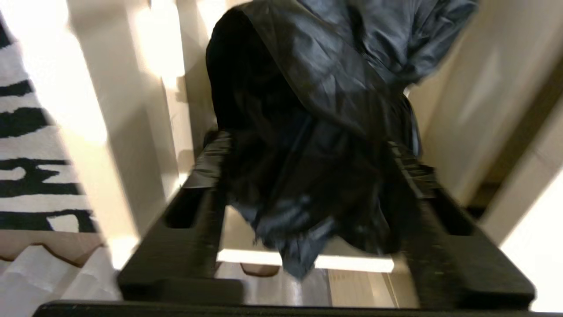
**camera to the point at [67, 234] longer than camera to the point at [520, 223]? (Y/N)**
Y.

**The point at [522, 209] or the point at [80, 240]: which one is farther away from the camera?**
The point at [80, 240].

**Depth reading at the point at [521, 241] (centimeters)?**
12.9 cm.

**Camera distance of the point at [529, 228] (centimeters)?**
12.4 cm.

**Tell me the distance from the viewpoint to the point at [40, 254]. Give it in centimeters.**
75.0 cm.

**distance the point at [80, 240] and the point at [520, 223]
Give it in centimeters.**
91.9 cm.

